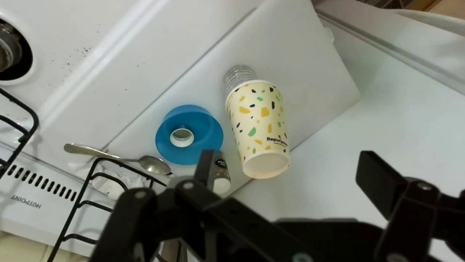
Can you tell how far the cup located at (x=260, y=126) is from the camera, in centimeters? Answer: That's 33.0 cm.
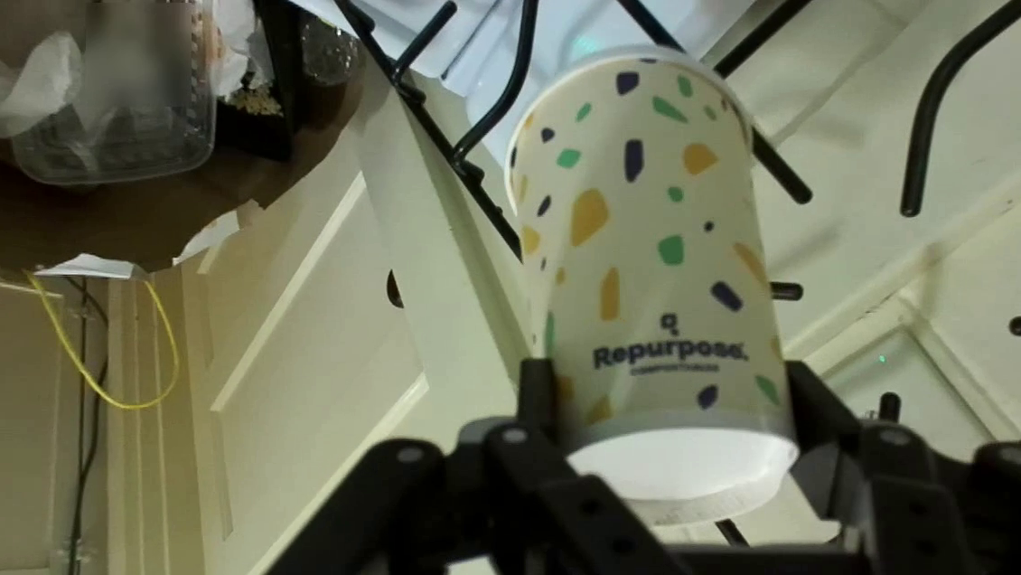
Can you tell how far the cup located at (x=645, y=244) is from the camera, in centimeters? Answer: That's 15.5 cm.
